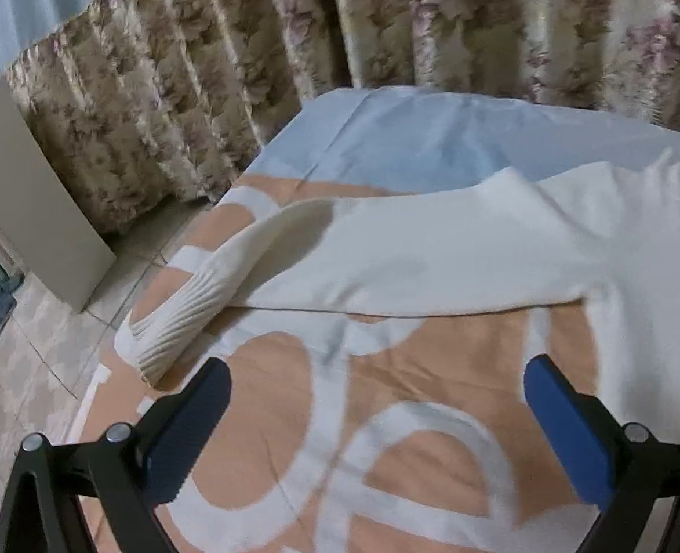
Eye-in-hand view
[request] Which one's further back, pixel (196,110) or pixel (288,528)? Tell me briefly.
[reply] Pixel (196,110) is the farther one.
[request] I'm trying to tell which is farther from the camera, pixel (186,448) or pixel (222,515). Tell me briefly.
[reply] That would be pixel (222,515).
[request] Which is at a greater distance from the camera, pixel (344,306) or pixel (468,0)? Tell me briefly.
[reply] Pixel (468,0) is more distant.
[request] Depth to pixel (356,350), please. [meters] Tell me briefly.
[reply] The camera is 0.232 metres from pixel (356,350).
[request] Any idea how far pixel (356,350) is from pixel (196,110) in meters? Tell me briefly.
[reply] Close to 1.023 metres.
